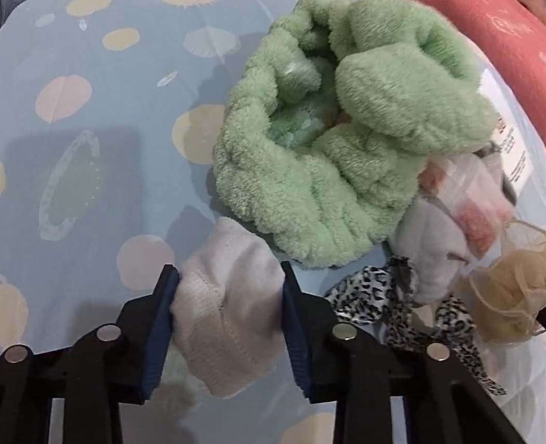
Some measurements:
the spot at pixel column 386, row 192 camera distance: 154mm
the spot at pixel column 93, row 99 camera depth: 187mm
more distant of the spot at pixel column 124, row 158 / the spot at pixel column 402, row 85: the spot at pixel column 124, row 158
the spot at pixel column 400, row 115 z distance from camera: 113mm
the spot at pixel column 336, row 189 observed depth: 152mm
